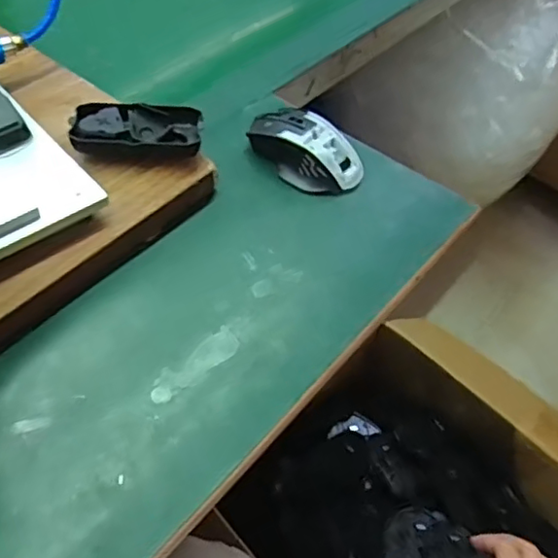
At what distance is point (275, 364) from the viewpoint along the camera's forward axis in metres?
0.452

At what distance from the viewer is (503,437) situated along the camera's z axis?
2.787 ft

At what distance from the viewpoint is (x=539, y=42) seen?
1.082 m

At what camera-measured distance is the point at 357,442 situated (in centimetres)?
84.0

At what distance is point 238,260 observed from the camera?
500mm

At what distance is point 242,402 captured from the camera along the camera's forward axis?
1.405 ft

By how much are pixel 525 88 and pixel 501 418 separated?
0.539 meters

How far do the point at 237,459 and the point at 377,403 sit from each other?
553 millimetres

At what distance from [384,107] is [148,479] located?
2.860 feet

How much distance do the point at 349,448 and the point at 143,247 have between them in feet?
1.558

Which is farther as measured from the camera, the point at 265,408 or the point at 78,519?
the point at 265,408

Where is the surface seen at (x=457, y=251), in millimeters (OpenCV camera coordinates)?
(402, -64, 1422)

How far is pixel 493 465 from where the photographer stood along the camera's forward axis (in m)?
0.880

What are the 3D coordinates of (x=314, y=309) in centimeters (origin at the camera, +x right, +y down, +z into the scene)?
(2.7, 2.3, 48.2)

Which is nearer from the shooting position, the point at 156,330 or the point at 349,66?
the point at 156,330

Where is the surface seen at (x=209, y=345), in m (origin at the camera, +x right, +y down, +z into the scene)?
(-0.051, 0.048, 0.450)

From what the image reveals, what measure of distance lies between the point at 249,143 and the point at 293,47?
7.28 inches

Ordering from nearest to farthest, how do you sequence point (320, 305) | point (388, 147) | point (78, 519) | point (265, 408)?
point (78, 519)
point (265, 408)
point (320, 305)
point (388, 147)

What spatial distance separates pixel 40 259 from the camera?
0.439 metres

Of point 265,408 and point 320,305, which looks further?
point 320,305

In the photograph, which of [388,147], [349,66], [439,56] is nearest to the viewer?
[349,66]

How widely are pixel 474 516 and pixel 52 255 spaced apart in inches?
23.30

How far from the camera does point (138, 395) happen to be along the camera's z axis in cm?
41.6
